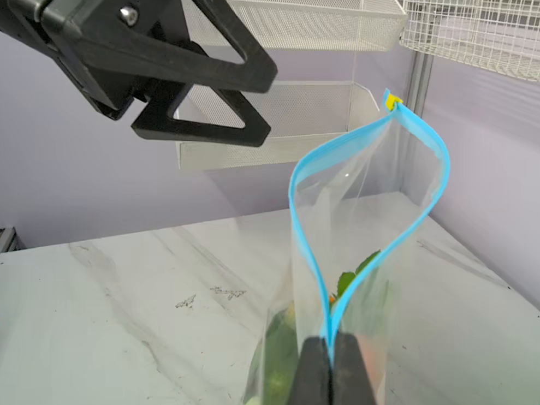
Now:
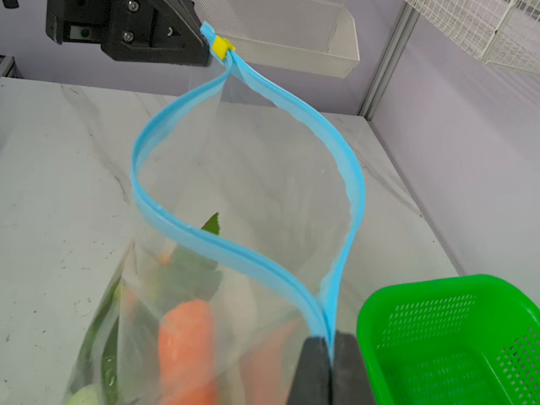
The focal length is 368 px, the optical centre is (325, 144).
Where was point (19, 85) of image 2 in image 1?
[22, 258]
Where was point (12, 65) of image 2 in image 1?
[13, 237]
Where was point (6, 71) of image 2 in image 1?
[7, 245]
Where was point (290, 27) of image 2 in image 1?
[305, 117]
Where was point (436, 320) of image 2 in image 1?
out of view
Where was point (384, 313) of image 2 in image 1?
out of view
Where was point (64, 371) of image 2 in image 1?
out of view
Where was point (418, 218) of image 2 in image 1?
[507, 291]
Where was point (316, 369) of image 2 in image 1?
on the gripper
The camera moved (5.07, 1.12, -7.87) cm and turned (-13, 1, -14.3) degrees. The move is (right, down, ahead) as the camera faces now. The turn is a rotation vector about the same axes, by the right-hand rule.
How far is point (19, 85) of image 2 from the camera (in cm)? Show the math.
Same point in image 1: (22, 258)
Lens distortion: small, but non-square pixels can throw off triangulation
Estimated depth: about 60.8 cm
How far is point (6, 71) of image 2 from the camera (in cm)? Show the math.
Same point in image 1: (7, 245)
Lens distortion: small, but non-square pixels can throw off triangulation
Estimated depth: about 63.3 cm
